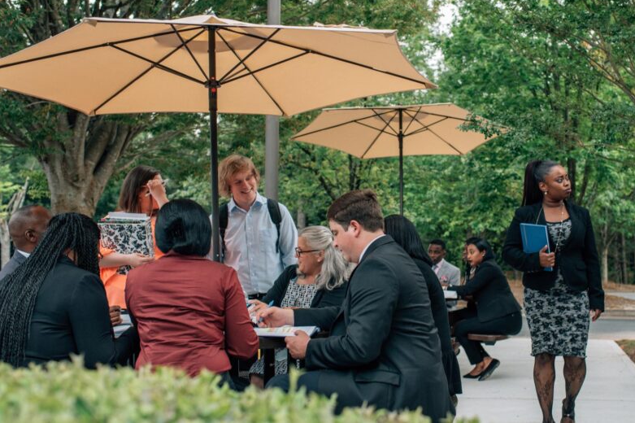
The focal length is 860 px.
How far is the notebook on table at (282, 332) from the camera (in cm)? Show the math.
Endpoints: (255, 333), (319, 330)
True size: about 35.0 cm
Size in the image = sqrt((319 - 255)^2 + (333 - 330)^2) = 64 px
Depth = focal length * true size / size in the image = 860 * 35.0 / 64 = 470.3 cm
